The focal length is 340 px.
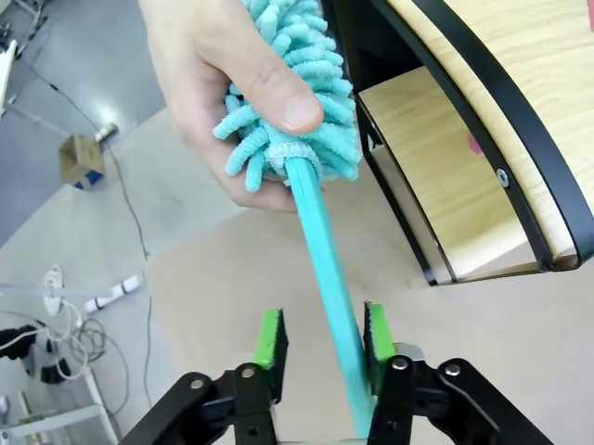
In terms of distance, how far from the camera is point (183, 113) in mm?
154

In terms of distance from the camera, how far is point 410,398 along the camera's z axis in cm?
8.4

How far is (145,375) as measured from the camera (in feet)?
4.77

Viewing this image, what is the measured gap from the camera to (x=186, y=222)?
5.146 ft

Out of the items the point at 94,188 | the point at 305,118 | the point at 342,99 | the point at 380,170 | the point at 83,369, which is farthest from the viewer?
the point at 94,188

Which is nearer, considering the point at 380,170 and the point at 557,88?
the point at 557,88

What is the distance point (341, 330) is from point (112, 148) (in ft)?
6.87

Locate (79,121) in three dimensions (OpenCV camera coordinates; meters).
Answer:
(-1.437, -0.692, 1.789)

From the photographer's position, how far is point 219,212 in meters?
1.54

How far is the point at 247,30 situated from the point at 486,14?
4.25 inches

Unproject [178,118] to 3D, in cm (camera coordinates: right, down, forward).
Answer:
(-6.1, -5.5, 15.6)

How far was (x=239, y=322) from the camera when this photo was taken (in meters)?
0.47

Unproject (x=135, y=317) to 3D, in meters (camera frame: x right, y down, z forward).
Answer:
(-0.825, 0.451, 1.519)

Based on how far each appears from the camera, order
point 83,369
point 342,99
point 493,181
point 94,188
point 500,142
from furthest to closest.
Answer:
1. point 94,188
2. point 83,369
3. point 493,181
4. point 342,99
5. point 500,142

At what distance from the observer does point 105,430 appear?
1.40 m

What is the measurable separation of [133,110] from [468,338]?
199.2cm

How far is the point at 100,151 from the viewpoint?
179.7 cm

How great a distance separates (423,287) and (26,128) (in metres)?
2.83

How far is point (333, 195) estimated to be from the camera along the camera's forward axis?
1.541ft

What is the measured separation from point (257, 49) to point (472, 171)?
0.752ft

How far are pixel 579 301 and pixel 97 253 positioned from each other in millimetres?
2025

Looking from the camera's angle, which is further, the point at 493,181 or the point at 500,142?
the point at 493,181
